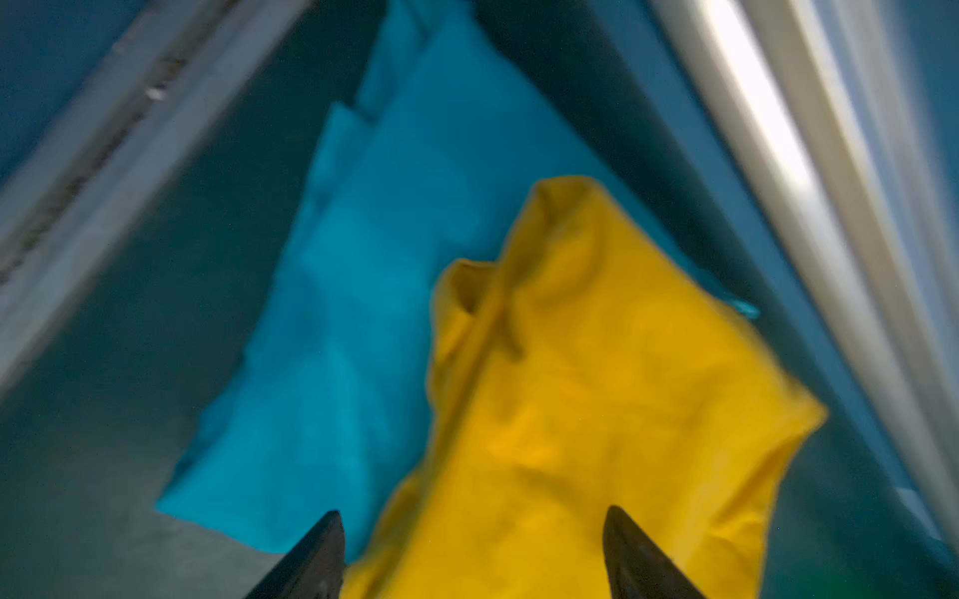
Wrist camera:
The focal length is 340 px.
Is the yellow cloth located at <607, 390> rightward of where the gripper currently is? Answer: Yes.
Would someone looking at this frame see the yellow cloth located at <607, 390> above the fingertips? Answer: Yes.
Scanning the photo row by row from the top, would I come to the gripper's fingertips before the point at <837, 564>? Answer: Yes.
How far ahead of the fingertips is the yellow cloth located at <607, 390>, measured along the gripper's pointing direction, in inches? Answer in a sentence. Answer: For the fingertips to be even with the yellow cloth located at <607, 390>, the arm must advance 1.5in.
